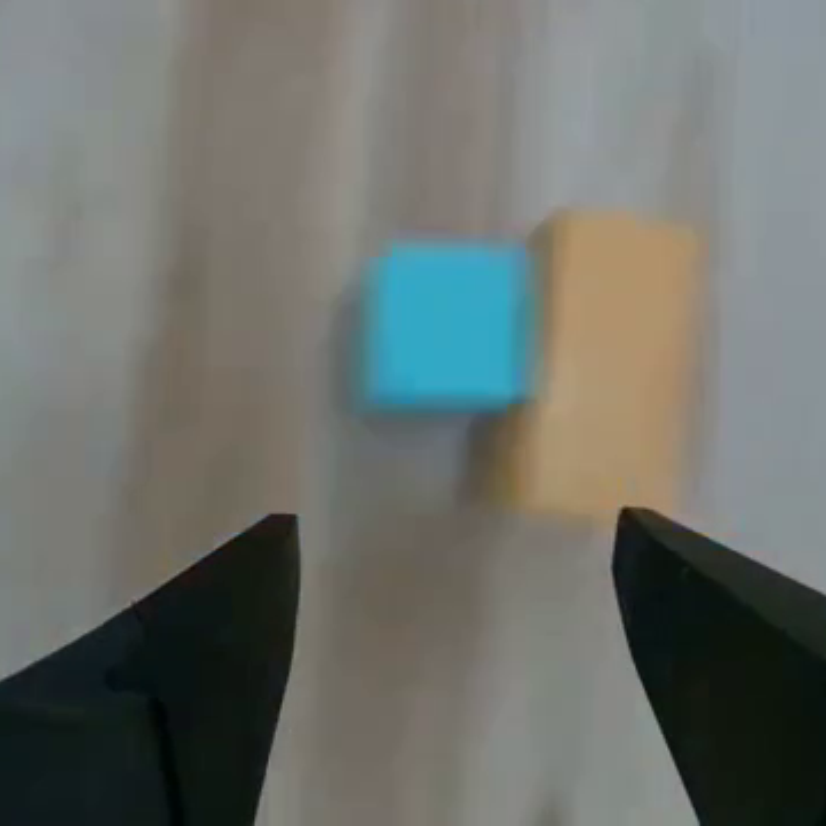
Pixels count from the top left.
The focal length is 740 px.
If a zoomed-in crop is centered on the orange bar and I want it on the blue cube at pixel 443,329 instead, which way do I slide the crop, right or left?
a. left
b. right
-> a
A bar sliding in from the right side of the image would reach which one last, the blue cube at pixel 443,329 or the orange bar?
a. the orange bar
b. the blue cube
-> b
